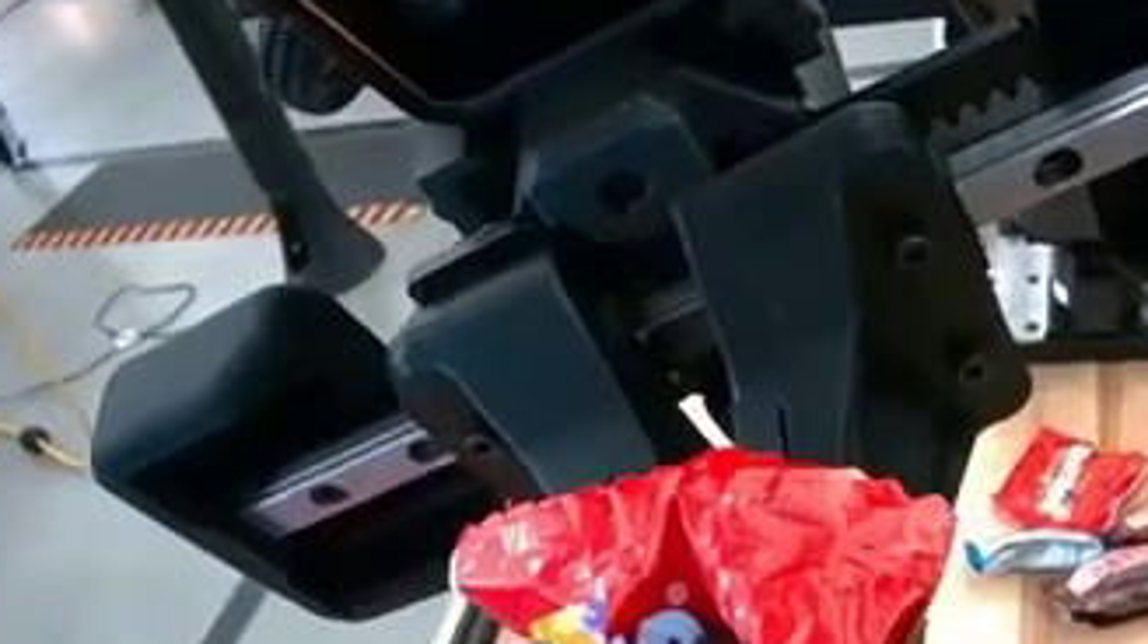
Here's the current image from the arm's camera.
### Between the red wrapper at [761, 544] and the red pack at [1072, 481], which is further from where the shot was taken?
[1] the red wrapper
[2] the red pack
2

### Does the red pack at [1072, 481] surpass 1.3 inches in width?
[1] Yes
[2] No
1

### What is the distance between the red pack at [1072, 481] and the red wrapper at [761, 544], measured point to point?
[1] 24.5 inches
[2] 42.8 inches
1

